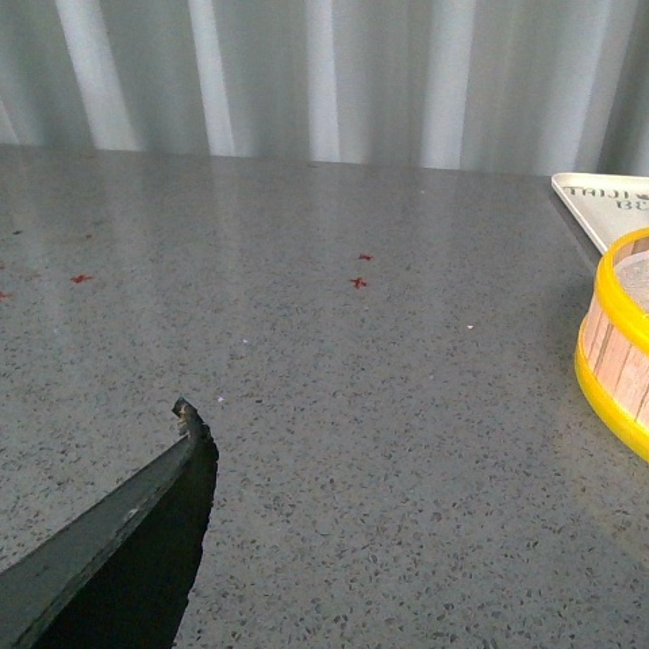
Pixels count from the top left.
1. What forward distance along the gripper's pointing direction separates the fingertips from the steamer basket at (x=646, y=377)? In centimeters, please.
Around 13 cm to go.
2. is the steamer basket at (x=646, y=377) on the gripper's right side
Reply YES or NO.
YES
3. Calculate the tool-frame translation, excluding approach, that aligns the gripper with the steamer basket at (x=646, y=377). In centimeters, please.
Shift 12 cm right and 8 cm down.
